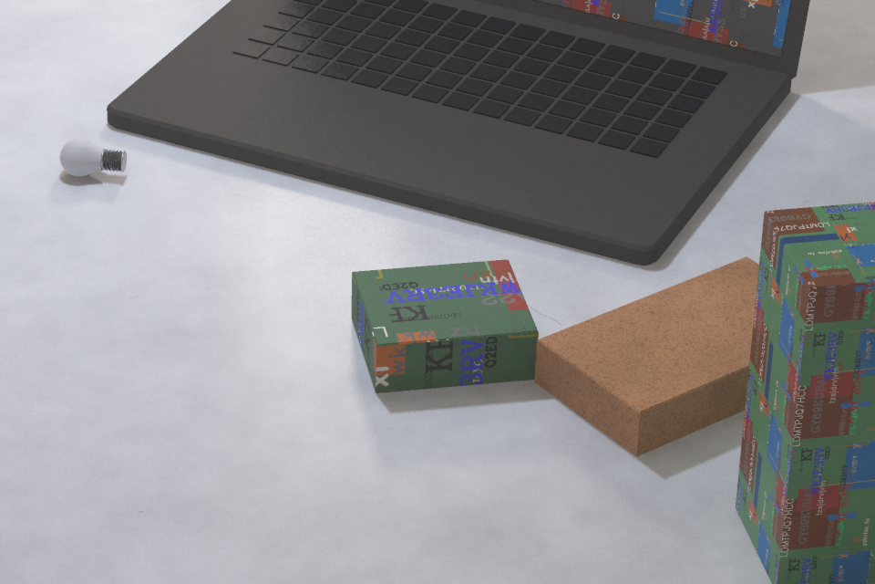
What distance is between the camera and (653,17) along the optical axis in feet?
6.019

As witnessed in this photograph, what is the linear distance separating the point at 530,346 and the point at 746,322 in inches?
4.29

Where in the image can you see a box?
(658, 359)

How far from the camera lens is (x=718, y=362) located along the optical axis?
152.5cm

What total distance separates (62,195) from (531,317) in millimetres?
294

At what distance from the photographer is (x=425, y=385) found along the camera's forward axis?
5.062 feet

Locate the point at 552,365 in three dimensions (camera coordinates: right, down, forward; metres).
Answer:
(0.056, 0.036, 1.534)

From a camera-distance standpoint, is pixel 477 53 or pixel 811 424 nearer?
pixel 811 424

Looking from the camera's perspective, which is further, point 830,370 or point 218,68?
point 218,68

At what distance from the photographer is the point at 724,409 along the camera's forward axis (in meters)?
1.526

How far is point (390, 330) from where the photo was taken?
1536 millimetres

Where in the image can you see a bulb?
(90, 158)

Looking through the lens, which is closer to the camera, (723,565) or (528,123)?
(723,565)

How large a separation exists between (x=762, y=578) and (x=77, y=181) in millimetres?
484

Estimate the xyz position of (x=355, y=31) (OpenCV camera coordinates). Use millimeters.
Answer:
(-48, -153, 1839)

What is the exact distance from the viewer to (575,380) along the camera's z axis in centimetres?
152.2

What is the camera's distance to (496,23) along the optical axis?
1.851 meters

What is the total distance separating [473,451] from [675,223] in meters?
0.228

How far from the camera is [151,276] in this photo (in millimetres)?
1627
